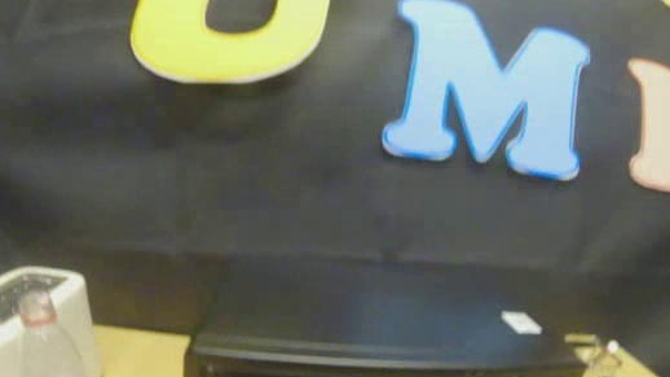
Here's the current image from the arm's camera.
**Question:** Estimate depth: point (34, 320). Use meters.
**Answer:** Around 0.252 meters.

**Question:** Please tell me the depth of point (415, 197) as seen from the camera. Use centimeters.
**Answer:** Around 61.8 centimeters.

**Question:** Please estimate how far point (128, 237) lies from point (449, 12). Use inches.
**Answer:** Around 25.3 inches.

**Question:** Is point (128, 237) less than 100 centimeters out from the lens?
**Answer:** Yep.

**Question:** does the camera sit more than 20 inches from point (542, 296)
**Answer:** Yep.

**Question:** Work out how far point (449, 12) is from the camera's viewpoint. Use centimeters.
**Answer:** Around 60.0 centimeters.

